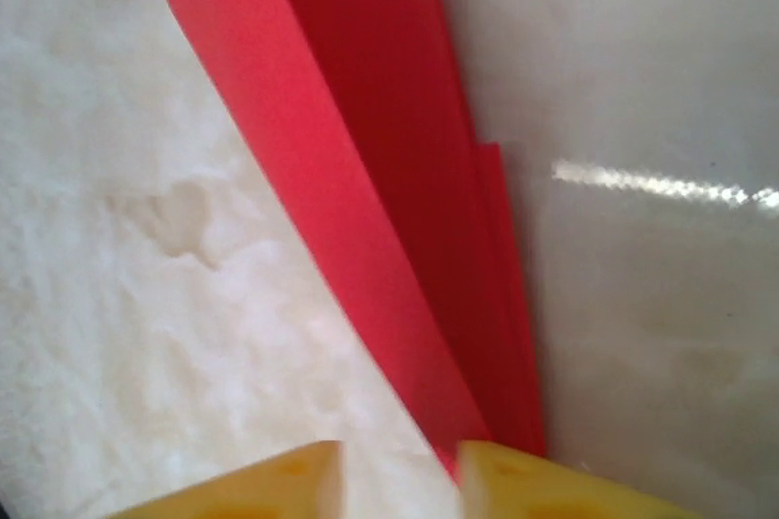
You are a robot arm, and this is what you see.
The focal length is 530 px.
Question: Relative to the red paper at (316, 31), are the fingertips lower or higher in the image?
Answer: Lower.

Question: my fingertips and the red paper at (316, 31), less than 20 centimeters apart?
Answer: Yes.

